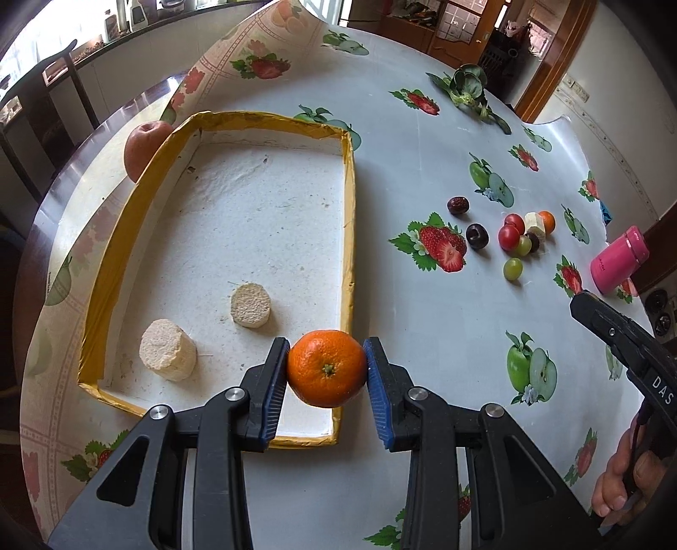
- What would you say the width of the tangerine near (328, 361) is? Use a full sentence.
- Measured across, the tangerine near (328, 361) comes to 33 millimeters.
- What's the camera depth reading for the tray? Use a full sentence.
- The estimated depth of the tray from the camera is 241 millimeters.
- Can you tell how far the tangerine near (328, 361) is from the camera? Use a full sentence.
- The depth of the tangerine near (328, 361) is 100 millimeters.
